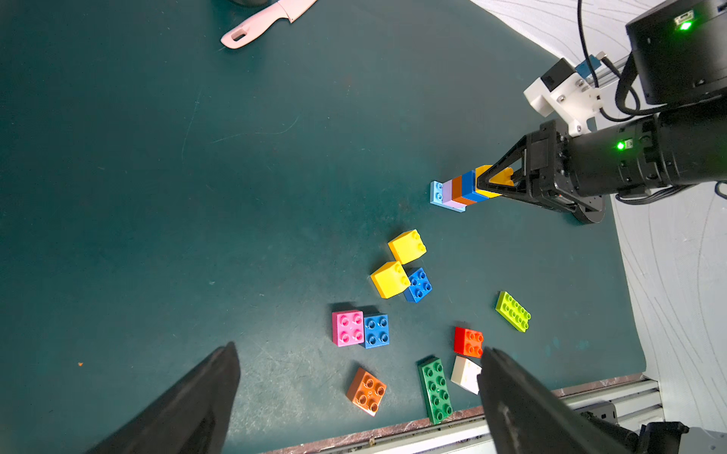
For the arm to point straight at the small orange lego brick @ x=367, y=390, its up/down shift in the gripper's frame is 19.0 centimeters down.
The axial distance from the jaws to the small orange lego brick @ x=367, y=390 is 10.7 centimeters.
